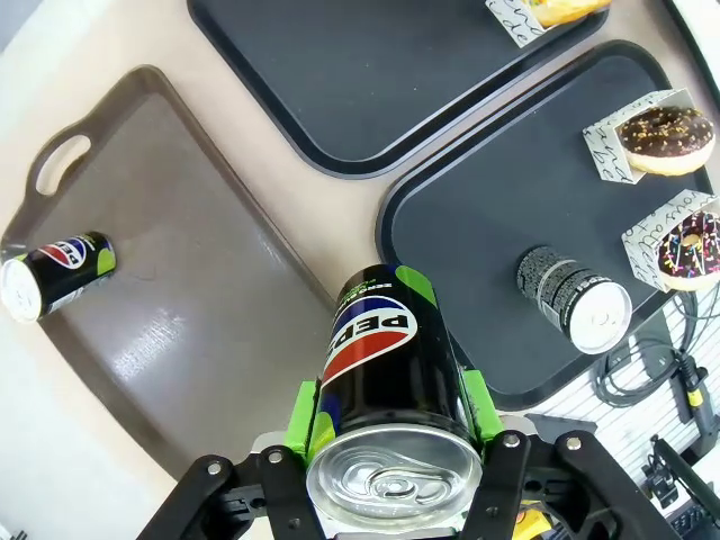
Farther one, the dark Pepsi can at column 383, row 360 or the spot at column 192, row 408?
The spot at column 192, row 408 is further.

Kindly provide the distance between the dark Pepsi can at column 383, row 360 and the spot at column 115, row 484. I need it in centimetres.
53.7cm or so.

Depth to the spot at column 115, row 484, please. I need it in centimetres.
About 44.0cm from the camera.

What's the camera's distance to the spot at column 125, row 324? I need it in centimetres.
Roughly 36.2cm.

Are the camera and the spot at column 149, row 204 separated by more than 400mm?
no

